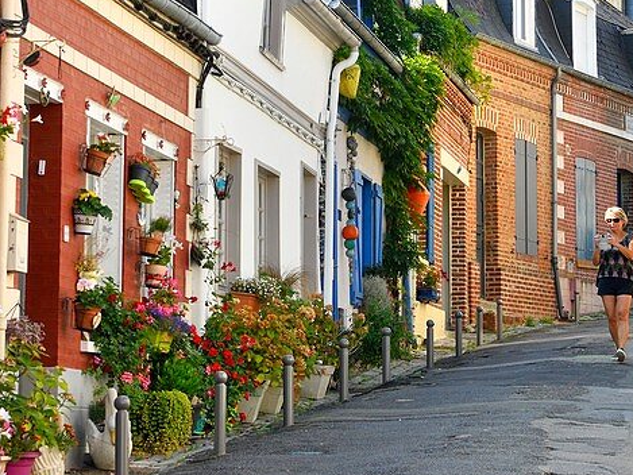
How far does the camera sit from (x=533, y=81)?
3283 cm

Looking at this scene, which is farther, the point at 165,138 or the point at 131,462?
the point at 165,138

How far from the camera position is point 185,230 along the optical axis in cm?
1548

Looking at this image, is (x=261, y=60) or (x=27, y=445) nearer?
(x=27, y=445)

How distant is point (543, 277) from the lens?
33.3 metres

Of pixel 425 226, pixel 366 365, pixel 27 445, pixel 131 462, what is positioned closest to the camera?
pixel 27 445

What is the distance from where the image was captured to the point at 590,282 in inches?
1383

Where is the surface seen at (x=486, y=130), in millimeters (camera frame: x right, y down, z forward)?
(3071, -1937, 31642)

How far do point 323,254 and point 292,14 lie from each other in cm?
325

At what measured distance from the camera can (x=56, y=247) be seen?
12679 millimetres

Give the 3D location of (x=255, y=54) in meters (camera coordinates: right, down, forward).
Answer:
(-0.61, -1.85, 17.72)

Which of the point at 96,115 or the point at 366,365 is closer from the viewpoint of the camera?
the point at 96,115

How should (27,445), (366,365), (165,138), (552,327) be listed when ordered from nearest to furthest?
(27,445), (165,138), (366,365), (552,327)

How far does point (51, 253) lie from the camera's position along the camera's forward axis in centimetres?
1267

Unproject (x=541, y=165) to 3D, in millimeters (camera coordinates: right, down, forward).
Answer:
(4290, -1373, 33363)

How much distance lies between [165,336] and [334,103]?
7600 millimetres

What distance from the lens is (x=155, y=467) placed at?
41.0ft

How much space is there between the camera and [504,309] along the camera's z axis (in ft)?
103

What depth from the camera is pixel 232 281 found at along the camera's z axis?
16943 mm

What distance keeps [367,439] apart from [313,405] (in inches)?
149

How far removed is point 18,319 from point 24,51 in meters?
1.84

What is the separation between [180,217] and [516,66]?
17.7 metres

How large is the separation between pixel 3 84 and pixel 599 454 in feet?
15.7
